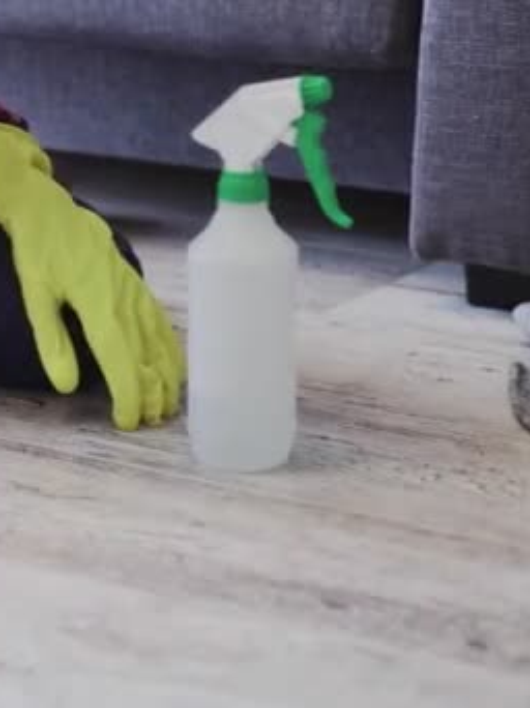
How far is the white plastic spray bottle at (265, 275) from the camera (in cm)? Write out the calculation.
Edges: (275, 78), (260, 471)
Physical size ~ 25.0 cm
Size in the image = sqrt((275 - 260)**2 + (471 - 78)**2) = 393 px
Focal length ~ 1790 px
Depth = focal length * physical size / size in the image = 1790 * 25.0 / 393 = 113.9 cm
